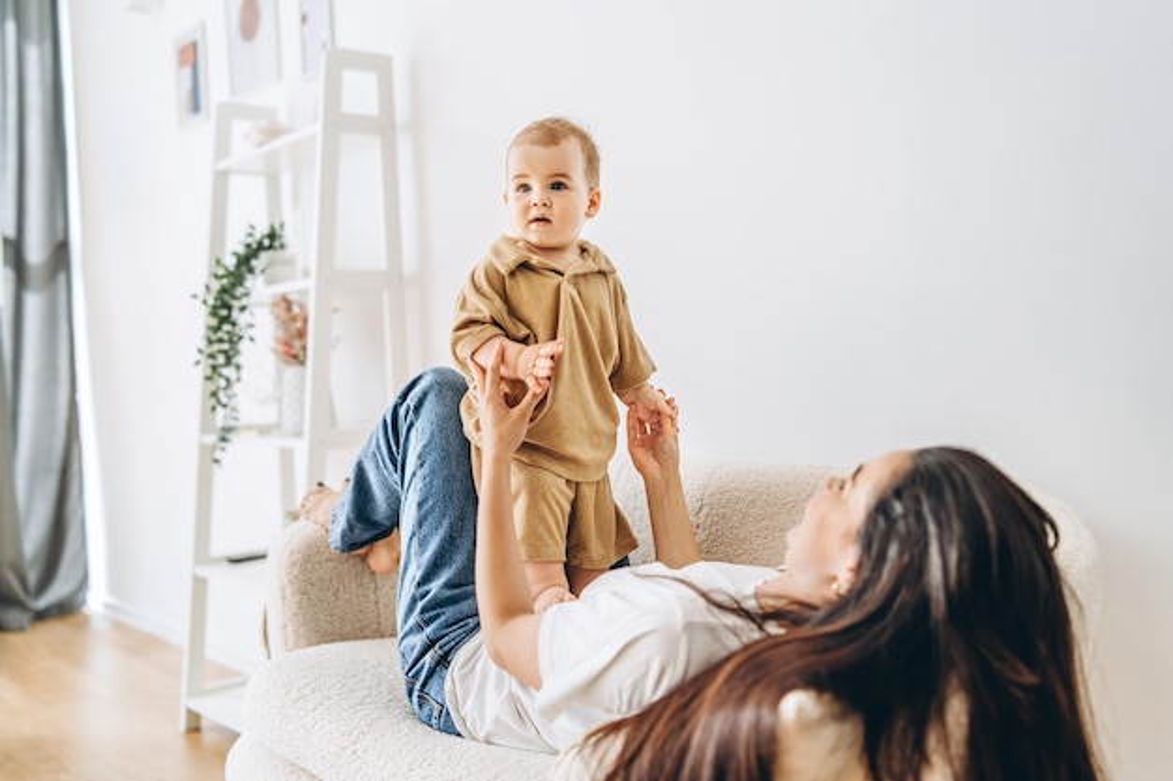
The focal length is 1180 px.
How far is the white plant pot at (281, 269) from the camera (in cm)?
289.8
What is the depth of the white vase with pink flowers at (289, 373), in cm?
282.8
